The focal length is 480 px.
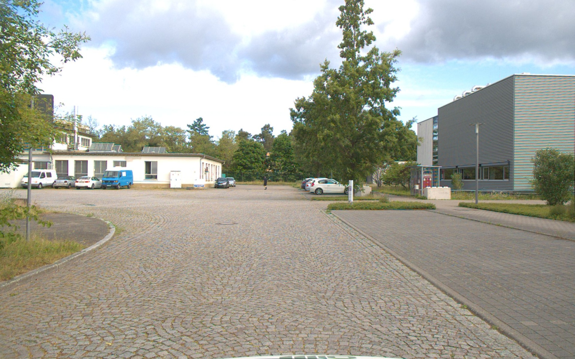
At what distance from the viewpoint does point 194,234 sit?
13.3m

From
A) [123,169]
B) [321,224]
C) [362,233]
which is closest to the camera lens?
[362,233]

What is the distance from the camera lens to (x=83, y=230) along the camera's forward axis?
13.7 m

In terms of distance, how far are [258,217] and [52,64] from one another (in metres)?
13.5

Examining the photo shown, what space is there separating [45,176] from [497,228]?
5367cm

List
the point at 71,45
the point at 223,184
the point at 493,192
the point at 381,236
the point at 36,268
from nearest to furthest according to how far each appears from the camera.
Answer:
the point at 71,45, the point at 36,268, the point at 381,236, the point at 493,192, the point at 223,184

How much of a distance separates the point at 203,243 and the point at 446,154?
4239 cm

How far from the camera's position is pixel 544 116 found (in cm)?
3544

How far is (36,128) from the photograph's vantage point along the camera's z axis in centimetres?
624

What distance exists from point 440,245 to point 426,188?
912 inches

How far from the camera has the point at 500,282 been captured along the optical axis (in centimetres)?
703

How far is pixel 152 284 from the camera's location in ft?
23.2

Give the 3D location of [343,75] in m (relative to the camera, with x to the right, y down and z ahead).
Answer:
(3.67, -6.99, 34.96)

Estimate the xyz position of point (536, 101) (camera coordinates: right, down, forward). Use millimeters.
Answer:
(17887, -5267, 35459)

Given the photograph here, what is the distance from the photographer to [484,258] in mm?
9165

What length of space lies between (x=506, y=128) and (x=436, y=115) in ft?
53.9

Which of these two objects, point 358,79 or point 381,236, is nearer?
point 381,236

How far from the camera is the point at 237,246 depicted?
35.3 feet

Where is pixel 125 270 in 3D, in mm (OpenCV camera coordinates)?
(-2807, 1509, 8132)

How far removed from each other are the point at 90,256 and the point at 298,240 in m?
4.71

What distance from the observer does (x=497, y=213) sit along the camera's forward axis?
19810 mm

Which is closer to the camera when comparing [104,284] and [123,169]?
[104,284]

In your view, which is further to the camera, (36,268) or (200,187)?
(200,187)
